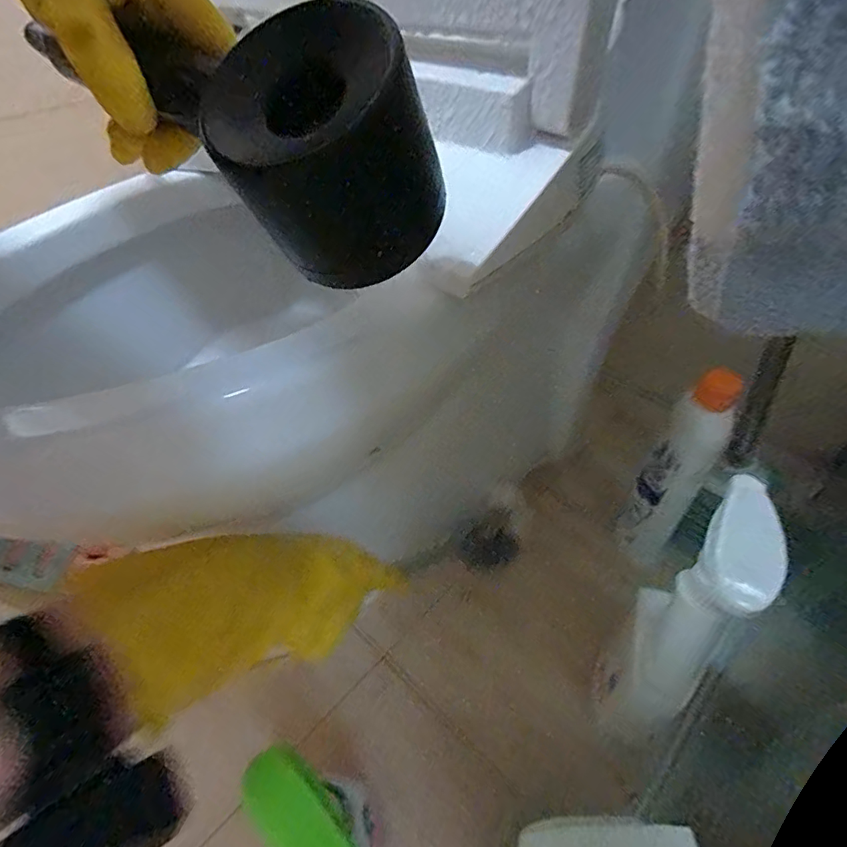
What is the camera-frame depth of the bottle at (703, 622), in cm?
38.6
